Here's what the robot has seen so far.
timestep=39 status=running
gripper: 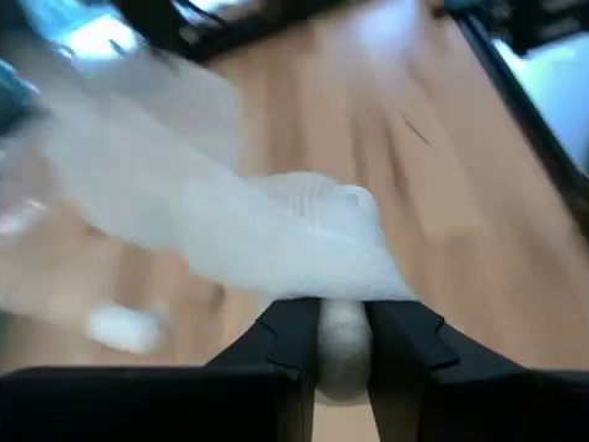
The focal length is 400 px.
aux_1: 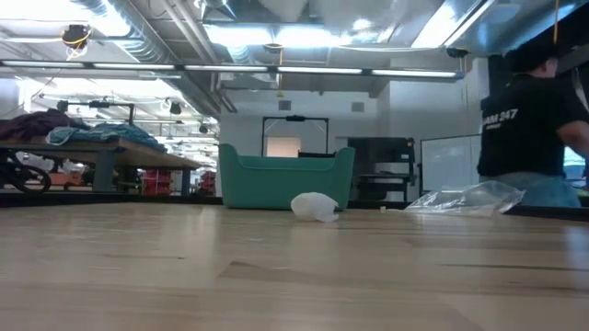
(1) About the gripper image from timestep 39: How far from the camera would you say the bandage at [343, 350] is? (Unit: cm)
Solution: 8.1
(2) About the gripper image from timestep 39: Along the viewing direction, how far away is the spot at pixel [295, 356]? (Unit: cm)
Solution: 6.2
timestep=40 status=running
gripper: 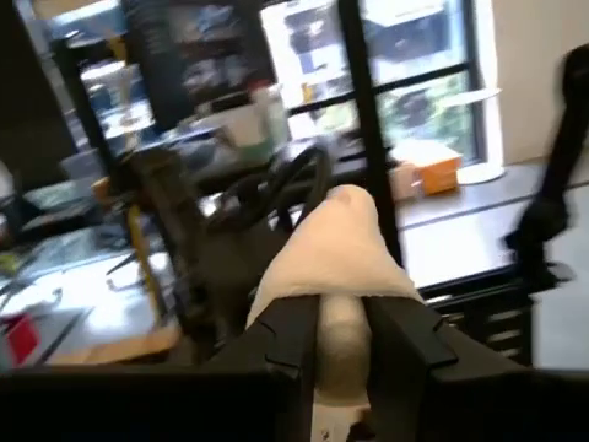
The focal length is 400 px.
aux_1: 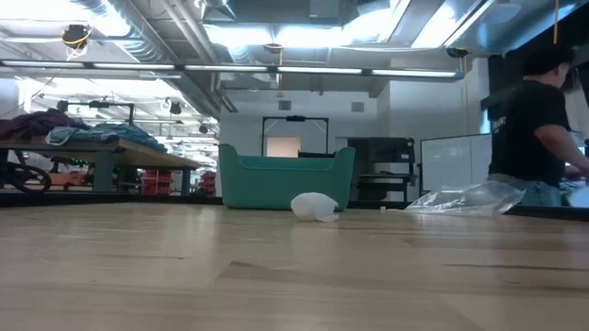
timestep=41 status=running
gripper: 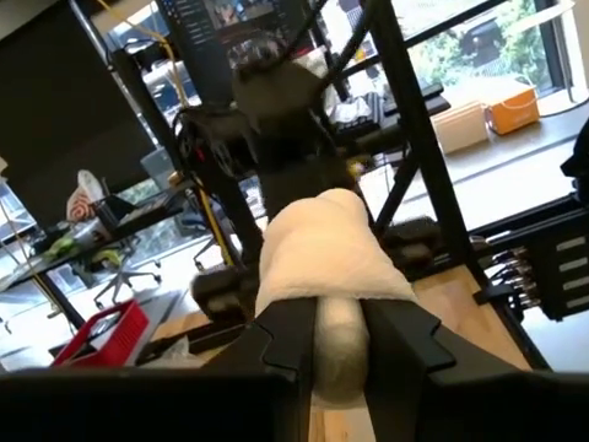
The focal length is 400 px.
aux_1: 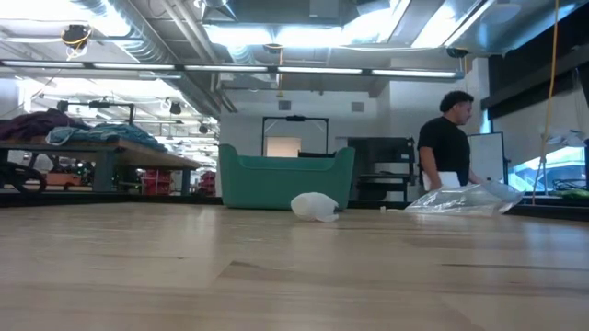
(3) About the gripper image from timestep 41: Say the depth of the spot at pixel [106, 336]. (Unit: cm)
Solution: 251.5
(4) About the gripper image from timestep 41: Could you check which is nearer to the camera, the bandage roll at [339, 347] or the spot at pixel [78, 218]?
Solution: bandage roll at [339, 347]
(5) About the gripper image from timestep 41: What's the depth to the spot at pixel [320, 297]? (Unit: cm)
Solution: 9.0
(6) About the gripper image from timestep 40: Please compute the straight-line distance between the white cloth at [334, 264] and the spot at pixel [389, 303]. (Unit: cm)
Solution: 1.7
